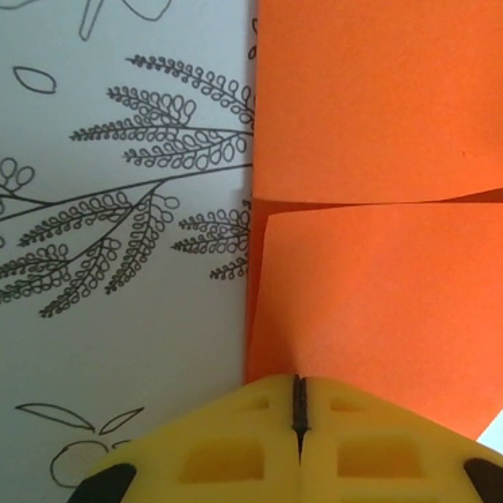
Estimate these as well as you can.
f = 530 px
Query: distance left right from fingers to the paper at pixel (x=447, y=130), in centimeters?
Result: 2.8 centimeters right, approximately.
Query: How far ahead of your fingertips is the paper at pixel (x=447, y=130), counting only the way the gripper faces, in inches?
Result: Roughly 1.0 inches ahead of the tips.
